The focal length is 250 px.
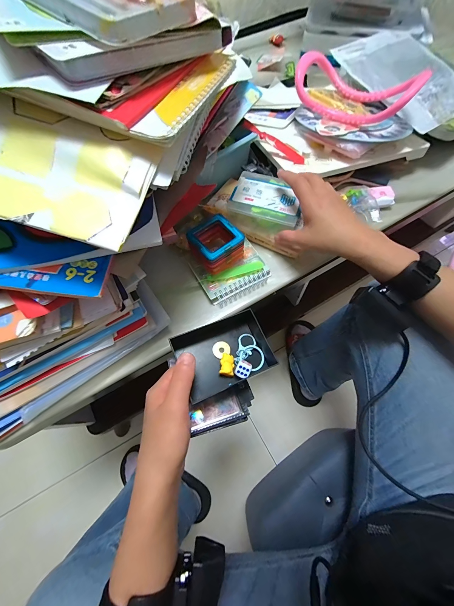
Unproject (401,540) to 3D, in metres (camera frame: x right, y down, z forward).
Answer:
(0.197, 0.268, 0.283)

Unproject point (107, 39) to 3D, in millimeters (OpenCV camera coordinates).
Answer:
(-87, -191, 183)

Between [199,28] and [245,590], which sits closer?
[199,28]

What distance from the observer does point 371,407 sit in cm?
38.1

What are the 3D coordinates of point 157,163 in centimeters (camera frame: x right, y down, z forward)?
(-6.0, -12.1, 21.9)

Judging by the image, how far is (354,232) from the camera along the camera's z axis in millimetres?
314

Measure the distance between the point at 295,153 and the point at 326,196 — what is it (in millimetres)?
152

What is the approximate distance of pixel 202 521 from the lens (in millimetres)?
620

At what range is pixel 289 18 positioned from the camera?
2.566ft

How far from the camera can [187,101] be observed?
228mm

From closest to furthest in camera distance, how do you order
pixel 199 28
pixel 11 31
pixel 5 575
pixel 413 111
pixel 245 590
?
pixel 11 31, pixel 199 28, pixel 245 590, pixel 413 111, pixel 5 575

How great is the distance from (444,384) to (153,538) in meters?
0.37

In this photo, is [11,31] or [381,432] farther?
[381,432]

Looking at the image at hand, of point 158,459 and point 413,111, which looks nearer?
point 158,459

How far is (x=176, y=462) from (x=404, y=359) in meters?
0.32

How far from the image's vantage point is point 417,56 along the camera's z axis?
0.51 meters

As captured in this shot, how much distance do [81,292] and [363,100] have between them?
0.56m

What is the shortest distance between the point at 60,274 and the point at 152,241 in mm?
93

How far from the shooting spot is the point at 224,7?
1.07 metres

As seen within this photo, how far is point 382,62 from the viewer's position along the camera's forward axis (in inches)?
19.54

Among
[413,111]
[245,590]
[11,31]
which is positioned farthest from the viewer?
[413,111]

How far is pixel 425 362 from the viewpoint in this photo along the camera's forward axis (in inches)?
12.92

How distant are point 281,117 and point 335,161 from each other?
160 millimetres
